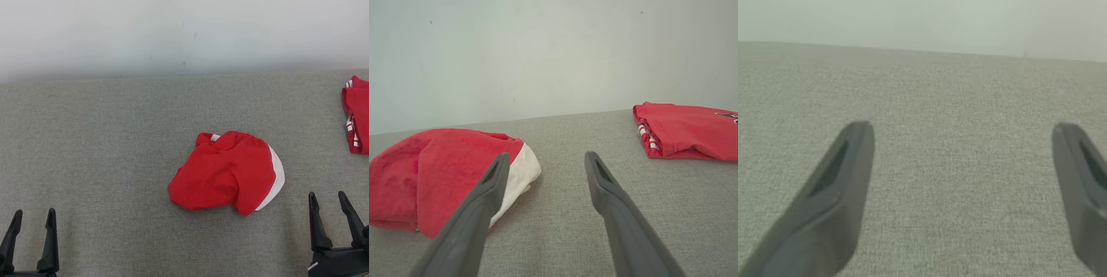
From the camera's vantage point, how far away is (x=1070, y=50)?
648 mm

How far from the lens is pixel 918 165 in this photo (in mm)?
290

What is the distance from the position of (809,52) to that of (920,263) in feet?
0.955

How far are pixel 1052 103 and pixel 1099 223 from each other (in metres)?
0.293

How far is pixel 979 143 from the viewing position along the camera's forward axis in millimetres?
311

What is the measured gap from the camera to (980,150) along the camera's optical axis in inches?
12.02

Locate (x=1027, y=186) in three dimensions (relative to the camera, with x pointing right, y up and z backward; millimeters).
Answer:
(66, -30, -276)

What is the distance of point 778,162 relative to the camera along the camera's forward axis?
0.290 meters

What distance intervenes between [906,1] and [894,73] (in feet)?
0.813

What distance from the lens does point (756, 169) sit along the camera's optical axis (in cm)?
28.4

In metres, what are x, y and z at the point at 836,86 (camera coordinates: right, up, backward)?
(-0.072, 0.044, -0.379)

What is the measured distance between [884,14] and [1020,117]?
34.8cm

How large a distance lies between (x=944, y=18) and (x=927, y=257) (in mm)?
458

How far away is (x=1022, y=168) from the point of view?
0.290 metres

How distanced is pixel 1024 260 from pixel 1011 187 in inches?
2.15

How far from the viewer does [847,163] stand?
0.313 ft

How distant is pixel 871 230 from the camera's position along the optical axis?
24.6 cm

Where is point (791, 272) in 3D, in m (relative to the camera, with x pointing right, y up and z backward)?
(-0.021, -0.021, -0.073)
